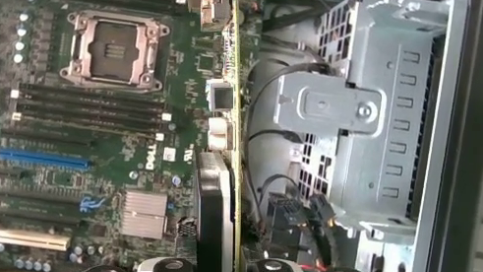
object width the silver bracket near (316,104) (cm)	4.8
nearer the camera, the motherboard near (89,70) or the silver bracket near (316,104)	silver bracket
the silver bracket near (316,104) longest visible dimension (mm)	86
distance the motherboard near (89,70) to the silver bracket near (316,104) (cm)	21.9
